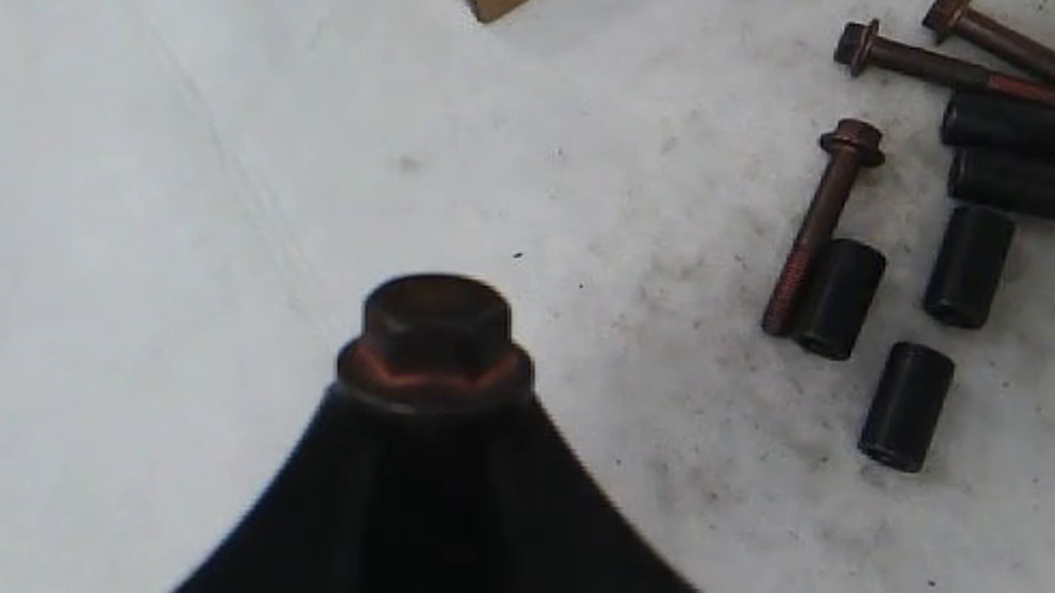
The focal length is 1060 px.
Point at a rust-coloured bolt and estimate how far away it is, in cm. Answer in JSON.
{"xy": [854, 147], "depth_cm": 34.0}
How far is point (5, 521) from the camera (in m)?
0.365
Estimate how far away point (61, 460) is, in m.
0.370
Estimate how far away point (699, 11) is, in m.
0.386
